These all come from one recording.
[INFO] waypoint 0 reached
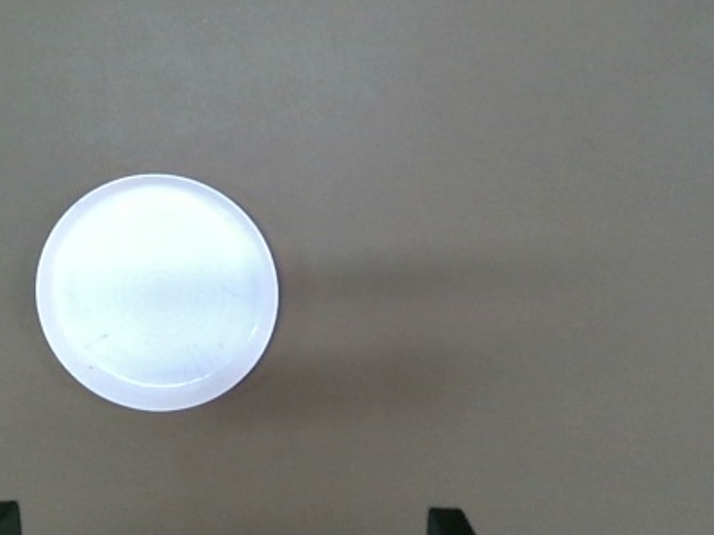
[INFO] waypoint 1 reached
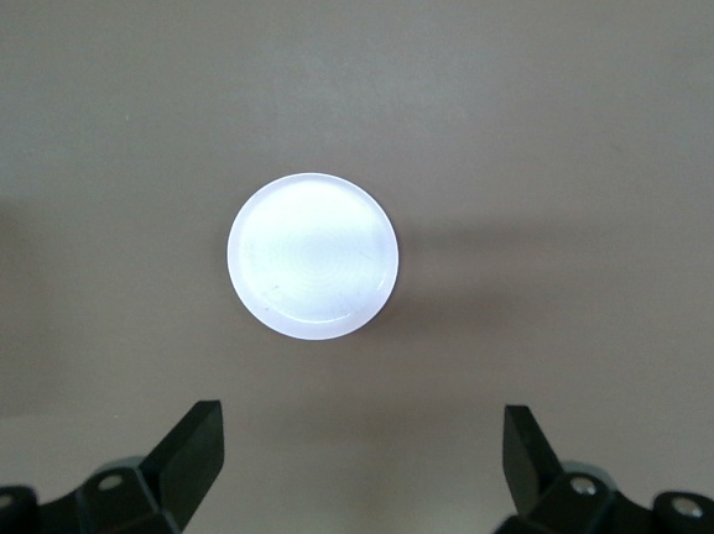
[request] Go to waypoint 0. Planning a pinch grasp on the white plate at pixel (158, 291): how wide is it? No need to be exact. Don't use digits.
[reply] Eighteen centimetres.
